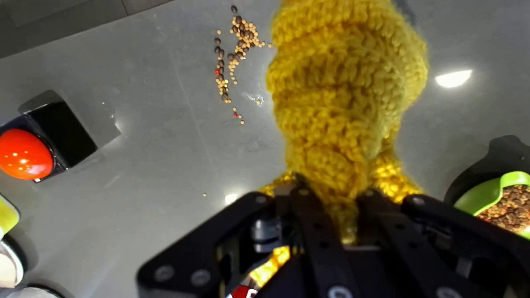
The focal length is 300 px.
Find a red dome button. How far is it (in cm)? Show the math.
Pixel: (25, 153)
Endpoints: (27, 131), (27, 179)
Apparent span = 179 − 131 = 48 px
Real span ≈ 7.7 cm
Distance = focal length × real span / apparent span = 300 × 7.7 / 48 = 48.1 cm
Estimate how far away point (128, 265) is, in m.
0.71
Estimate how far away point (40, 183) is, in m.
0.63
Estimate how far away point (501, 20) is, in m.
0.38
